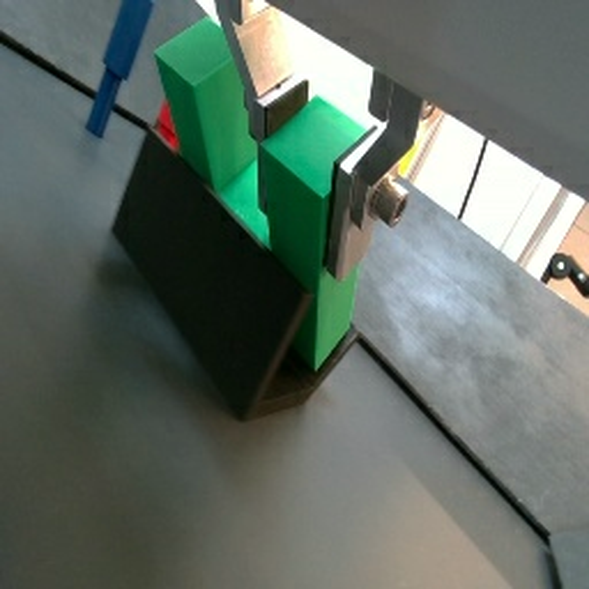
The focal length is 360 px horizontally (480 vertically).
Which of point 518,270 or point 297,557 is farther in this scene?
point 518,270

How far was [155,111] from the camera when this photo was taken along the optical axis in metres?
0.50

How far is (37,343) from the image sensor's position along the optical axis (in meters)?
0.11

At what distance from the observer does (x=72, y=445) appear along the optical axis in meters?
0.10

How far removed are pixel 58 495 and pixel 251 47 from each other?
11.0 cm

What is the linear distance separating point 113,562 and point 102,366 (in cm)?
5.5

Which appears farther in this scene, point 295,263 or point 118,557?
point 295,263

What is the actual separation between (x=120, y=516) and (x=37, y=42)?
0.42 m

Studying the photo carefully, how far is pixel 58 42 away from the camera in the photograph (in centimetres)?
38.5

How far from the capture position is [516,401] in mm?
332

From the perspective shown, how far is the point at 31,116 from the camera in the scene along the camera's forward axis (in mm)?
253

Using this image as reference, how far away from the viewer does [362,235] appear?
0.416 feet

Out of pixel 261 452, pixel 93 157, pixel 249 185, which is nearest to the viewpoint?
pixel 261 452

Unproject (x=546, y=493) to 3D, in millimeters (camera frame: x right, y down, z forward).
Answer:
(213, 121, 293)

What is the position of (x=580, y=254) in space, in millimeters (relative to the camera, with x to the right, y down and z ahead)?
(2361, -259, 2871)

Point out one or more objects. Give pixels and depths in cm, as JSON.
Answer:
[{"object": "fixture", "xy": [212, 304], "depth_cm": 16.1}]

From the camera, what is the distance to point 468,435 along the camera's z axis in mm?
316

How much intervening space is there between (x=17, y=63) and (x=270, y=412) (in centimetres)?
35.8
